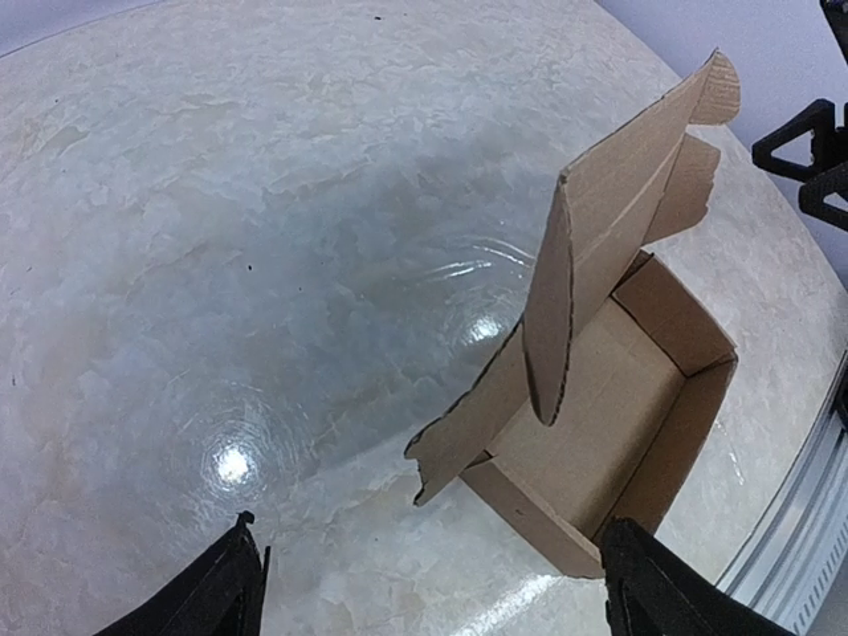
Relative to the end effector, the box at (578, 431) falls on the right.
